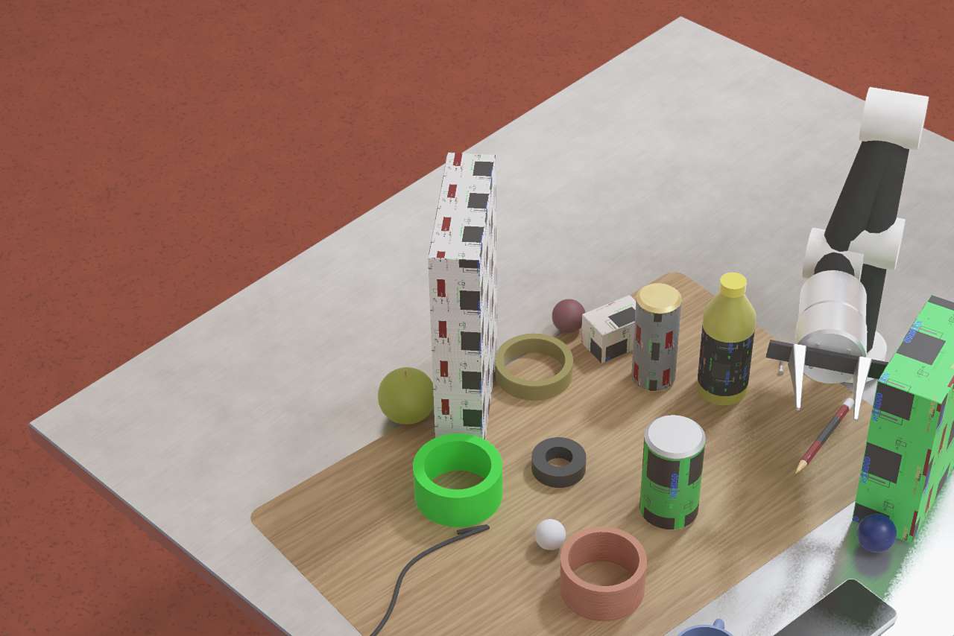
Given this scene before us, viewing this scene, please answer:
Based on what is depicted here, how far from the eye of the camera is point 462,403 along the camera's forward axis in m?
2.02

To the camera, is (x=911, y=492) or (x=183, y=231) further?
(x=183, y=231)

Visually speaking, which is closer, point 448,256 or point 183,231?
point 448,256

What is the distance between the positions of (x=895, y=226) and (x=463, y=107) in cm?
179.1

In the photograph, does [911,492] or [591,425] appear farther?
[591,425]

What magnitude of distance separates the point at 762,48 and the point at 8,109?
1.61 m

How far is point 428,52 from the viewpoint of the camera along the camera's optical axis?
3.88 meters

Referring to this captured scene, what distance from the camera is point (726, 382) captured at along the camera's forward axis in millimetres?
2120

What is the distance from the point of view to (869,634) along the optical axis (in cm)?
187.3

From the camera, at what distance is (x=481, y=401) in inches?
79.52

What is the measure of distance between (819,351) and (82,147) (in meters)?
2.10

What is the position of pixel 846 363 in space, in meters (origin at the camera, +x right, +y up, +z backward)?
(0.399, -0.050, -1.936)

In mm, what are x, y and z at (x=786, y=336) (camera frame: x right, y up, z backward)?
(387, -23, -2238)

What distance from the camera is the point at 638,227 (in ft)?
7.89

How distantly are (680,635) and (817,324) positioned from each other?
15.45 inches

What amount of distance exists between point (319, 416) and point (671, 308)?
0.44 m

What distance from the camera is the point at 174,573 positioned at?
2783mm

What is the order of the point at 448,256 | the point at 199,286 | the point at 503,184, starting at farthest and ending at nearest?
the point at 199,286
the point at 503,184
the point at 448,256

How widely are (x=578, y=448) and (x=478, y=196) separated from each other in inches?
12.70

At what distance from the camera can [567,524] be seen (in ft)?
6.58

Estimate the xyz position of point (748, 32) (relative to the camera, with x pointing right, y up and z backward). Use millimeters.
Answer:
(596, 627, -3928)

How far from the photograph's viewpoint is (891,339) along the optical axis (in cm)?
223.1

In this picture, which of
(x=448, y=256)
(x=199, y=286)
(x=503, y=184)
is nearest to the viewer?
(x=448, y=256)
